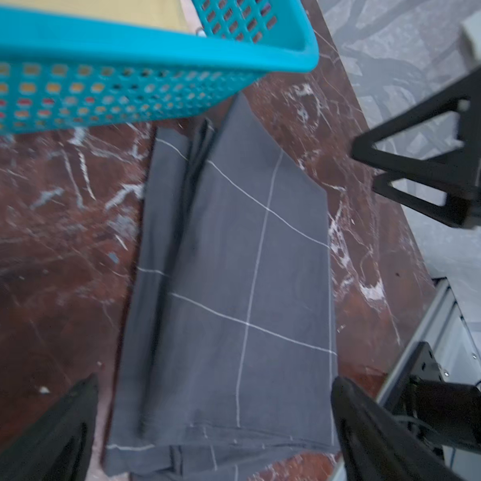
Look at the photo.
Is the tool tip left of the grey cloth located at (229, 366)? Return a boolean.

true

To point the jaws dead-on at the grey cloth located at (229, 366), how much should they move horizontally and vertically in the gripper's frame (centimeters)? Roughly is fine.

Shift 1 centimeter to the right and 7 centimeters down.

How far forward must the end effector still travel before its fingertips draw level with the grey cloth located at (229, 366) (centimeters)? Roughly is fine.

7 centimeters from the fingertips.

